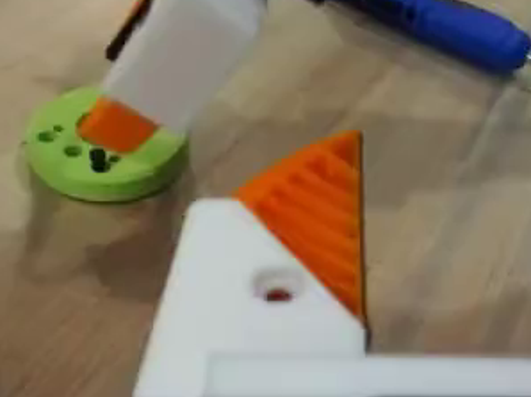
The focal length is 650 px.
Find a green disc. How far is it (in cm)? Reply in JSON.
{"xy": [120, 178], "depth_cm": 35.0}
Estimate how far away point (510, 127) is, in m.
0.508
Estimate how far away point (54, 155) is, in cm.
35.2
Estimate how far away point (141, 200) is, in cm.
36.7
